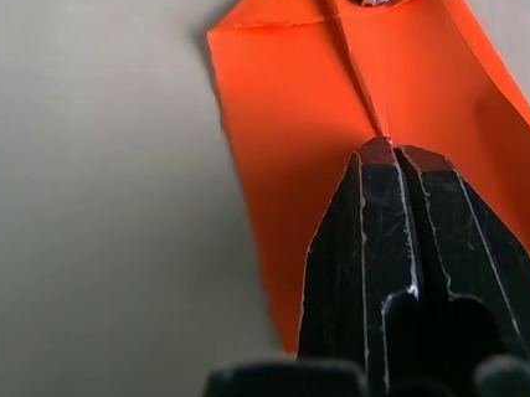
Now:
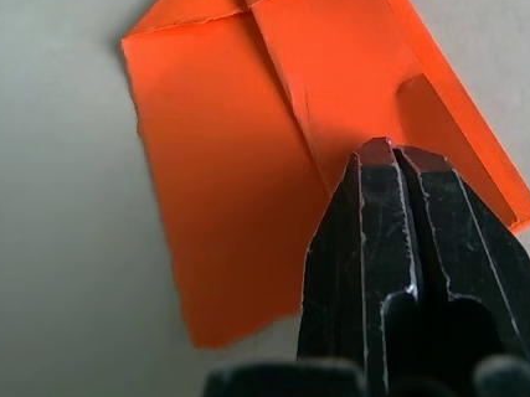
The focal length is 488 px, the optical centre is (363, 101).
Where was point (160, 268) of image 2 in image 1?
[250, 278]
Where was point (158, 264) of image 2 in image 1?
[247, 274]
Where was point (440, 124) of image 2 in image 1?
[510, 147]
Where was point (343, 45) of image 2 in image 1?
[413, 62]
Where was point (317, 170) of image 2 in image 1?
hidden
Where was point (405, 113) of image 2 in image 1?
[476, 133]
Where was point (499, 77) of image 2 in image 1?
out of view
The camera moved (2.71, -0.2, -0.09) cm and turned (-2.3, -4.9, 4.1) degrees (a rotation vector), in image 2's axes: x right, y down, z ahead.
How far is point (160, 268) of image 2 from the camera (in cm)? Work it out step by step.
In image 1: (250, 278)
Lens distortion: small
Corrected for the turn = (250, 278) rotated by (2.3, 4.9, -4.1) degrees = (306, 260)
Disparity in x = 306 − 160 = 146 px
Pixels from centre = 306 − 363 = -57 px
Depth = (focal length × move right − pixels from centre × move ahead) ÷ disparity = (488 × 2.71 − (-57) × (-0.09)) ÷ 146 = (1322.48 − 5.13) ÷ 146 = 1317.35 ÷ 146 = 9.0 cm
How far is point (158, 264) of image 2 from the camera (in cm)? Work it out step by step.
In image 1: (247, 274)
Lens distortion: small
Corrected for the turn = (247, 274) rotated by (2.3, 4.9, -4.1) degrees = (303, 256)
Disparity in x = 303 − 158 = 145 px
Pixels from centre = 303 − 363 = -60 px
Depth = (focal length × move right − pixels from centre × move ahead) ÷ disparity = (488 × 2.71 − (-60) × (-0.09)) ÷ 145 = (1322.48 − 5.4) ÷ 145 = 1317.08 ÷ 145 = 9.1 cm
